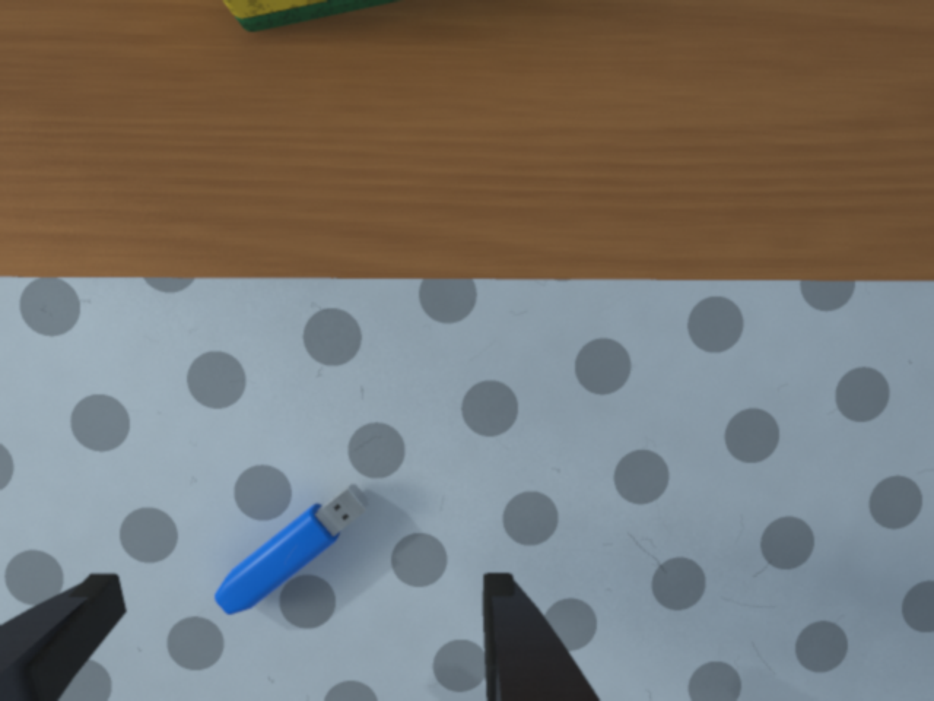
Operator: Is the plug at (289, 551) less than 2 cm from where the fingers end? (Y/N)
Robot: N
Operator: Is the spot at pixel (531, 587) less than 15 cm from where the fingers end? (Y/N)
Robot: Y
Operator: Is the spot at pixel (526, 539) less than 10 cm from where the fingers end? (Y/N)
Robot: Y
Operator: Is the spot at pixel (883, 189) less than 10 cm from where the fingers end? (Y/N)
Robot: N
